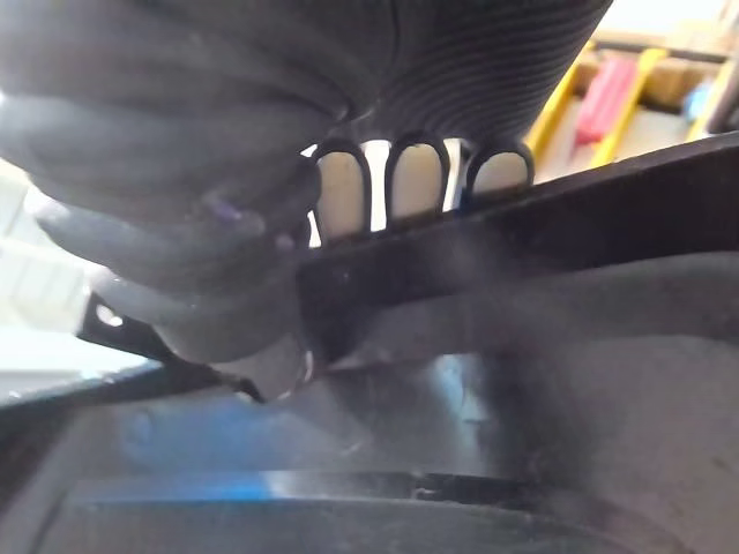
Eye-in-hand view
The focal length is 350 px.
foreground pick, the spot at pixel <455, 70> vs the spot at pixel <228, 466> - the spot at pixel <455, 70>
camera range to the spot at pixel <301, 448> - 117 mm
real distance the spot at pixel <489, 207> to the spot at pixel <228, 466> - 121 mm
distance from camera to the spot at pixel <292, 343> - 103 mm
d_depth(the spot at pixel <489, 207>, the spot at pixel <408, 62>) - 22 mm
the spot at pixel <569, 344> range from camera - 98 mm
the spot at pixel <569, 344> to the spot at pixel <455, 70> straight line - 78 mm
